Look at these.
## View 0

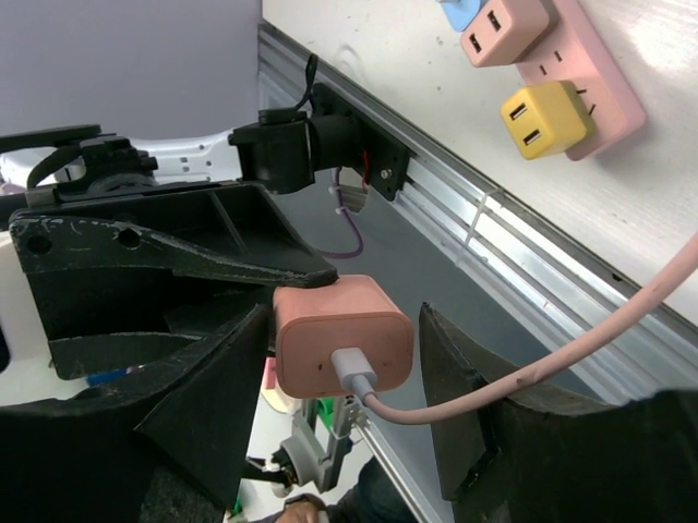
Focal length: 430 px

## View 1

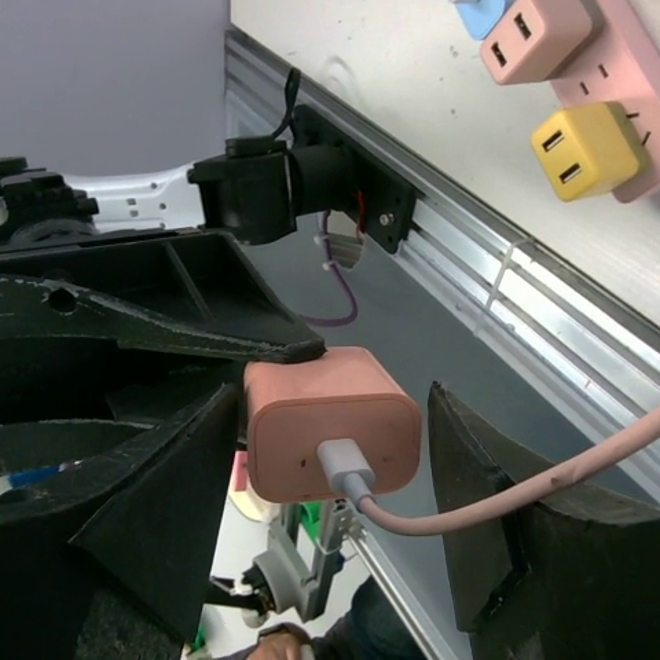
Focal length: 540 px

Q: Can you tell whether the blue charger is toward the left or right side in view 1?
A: right
